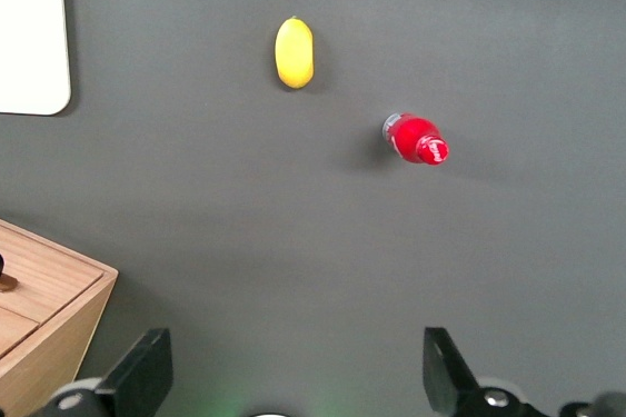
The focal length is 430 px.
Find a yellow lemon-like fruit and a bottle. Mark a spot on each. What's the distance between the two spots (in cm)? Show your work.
Yellow lemon-like fruit: at (294, 42), depth ~ 52.2 cm
Bottle: at (411, 135), depth ~ 45.1 cm
Difference across the image ~ 17.7 cm
Depth difference = 52.2 - 45.1 = 7.1 cm
Distance = sqrt(difference across the image**2 + depth difference**2) = sqrt(17.7**2 + 7.1**2) = 19.1 cm
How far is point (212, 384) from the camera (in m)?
0.675
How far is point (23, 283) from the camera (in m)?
0.529
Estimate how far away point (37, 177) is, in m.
0.599
